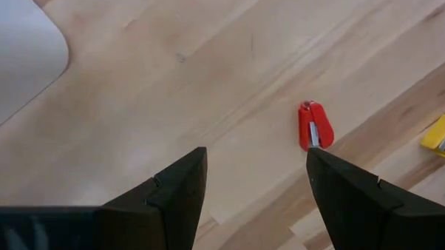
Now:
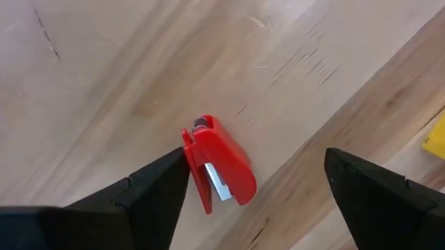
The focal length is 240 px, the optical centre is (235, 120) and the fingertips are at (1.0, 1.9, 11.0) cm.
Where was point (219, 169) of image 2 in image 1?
[318, 128]
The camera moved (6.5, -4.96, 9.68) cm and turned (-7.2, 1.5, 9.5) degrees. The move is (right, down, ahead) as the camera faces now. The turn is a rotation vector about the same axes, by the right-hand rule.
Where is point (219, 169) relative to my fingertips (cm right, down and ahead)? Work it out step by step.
In image 1: (318, 128)
Lens distortion: small
Without the rotation = (318, 128) rotated by (7.2, -1.5, -9.5) degrees = (309, 85)
Parallax in x = 309 − 219 = 90 px
Pixels from centre = 309 − 235 = 74 px
Depth = (focal length × move right − pixels from centre × move ahead) ÷ parallax = (240 × 6.5 − 74 × 9.68) ÷ 90 = (1560 − 716.32) ÷ 90 = 843.68 ÷ 90 = 9.4 cm
Right of the camera = (x − centre x) × depth ÷ focal length = (219 − 235) × 9.4 ÷ 240 = -0.6 cm
Down from the camera = (y − centre y) × depth ÷ focal length = (169 − 120) × 9.4 ÷ 240 = 1.9 cm
Offset = (right, down, depth) − fingertips = (-0.6, 1.9, 9.4) − (1.0, 1.9, 11.0) = (-1.6, 0.0, -1.6) cm
Would closing now pinch that exact spot? yes
